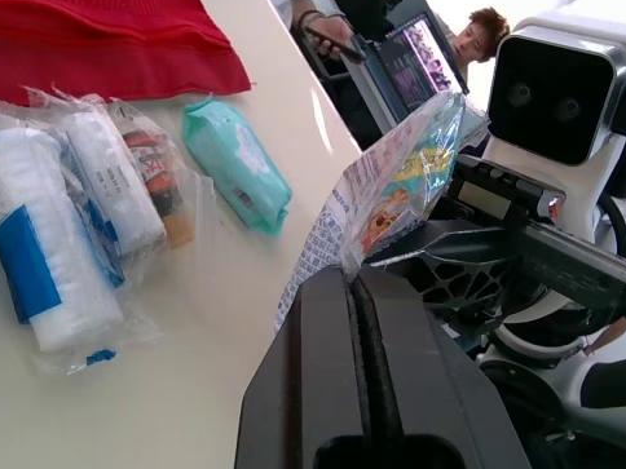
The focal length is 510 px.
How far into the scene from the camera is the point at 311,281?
94 millimetres

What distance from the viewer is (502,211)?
6.57 inches

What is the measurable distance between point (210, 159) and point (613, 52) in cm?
24.2

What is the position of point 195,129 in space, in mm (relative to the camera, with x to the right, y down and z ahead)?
(-77, -69, 331)

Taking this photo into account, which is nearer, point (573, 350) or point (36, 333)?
point (36, 333)

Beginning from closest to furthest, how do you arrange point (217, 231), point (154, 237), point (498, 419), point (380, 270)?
point (498, 419), point (380, 270), point (154, 237), point (217, 231)

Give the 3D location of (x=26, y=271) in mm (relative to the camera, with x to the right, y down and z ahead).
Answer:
(-99, 13, 171)

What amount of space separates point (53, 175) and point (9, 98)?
54 mm

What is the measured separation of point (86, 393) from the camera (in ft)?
0.64

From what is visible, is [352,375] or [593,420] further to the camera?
[593,420]

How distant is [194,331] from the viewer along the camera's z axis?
0.861 feet

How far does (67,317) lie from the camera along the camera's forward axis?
17.2cm

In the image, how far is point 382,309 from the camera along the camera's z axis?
0.08 m

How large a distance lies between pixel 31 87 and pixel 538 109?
217 mm

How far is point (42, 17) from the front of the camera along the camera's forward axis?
0.805 ft

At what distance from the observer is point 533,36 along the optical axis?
0.544ft

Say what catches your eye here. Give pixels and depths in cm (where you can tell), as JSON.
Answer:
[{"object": "laptop", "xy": [402, 45]}, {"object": "small brown packet", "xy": [159, 171], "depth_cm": 26.6}, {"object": "teal packet", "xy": [234, 168], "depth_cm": 34.0}]

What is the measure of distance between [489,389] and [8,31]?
26.0cm
